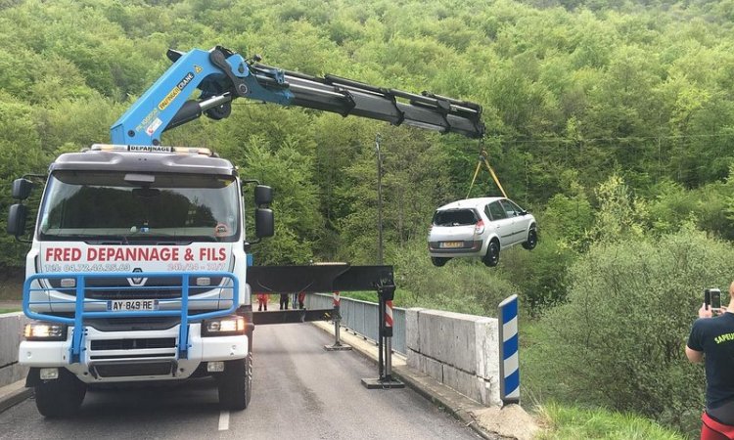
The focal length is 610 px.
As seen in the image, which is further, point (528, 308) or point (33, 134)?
point (33, 134)

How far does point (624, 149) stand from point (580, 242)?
22037 mm

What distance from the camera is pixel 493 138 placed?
25.7 metres

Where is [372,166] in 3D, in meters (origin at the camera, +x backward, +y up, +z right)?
(-46.22, 4.03, 0.41)

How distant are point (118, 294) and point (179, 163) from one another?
71.5 inches

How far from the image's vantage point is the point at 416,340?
1134cm

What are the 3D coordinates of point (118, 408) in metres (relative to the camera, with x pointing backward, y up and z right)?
(-8.77, -2.70, -3.55)

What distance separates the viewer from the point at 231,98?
1000 cm

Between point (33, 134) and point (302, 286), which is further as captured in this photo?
point (33, 134)

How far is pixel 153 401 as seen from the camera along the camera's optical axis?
9.30 m

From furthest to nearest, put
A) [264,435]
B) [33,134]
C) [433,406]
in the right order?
[33,134] → [433,406] → [264,435]

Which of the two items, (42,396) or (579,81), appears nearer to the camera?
(42,396)

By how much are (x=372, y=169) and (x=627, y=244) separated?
29.7 m

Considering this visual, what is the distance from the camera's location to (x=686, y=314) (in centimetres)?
1292

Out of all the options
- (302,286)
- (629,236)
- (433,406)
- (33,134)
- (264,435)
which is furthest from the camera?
(33,134)

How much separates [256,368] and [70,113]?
57855mm

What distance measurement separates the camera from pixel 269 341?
19.8 meters

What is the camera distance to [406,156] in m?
37.2

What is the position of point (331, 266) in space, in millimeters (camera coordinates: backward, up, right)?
(-10961, -832, -640)

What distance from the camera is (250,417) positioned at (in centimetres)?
823

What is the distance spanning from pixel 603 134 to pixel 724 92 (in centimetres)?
1208

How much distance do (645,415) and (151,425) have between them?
990 centimetres

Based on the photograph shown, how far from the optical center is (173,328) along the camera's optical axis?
7.27m
